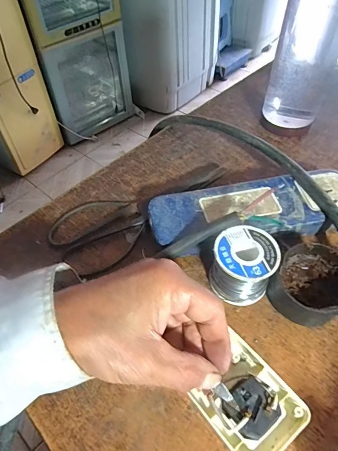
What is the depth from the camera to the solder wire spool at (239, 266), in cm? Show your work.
Opposite edges: (244, 224), (244, 306)
True span across the line of sight ≈ 7.1 cm
Span in pixels = 306 − 224 = 82 px
Focal length ≈ 340 px
Distance = focal length × true span ÷ span in pixels = 340 × 7.1 ÷ 82 = 29.4 cm
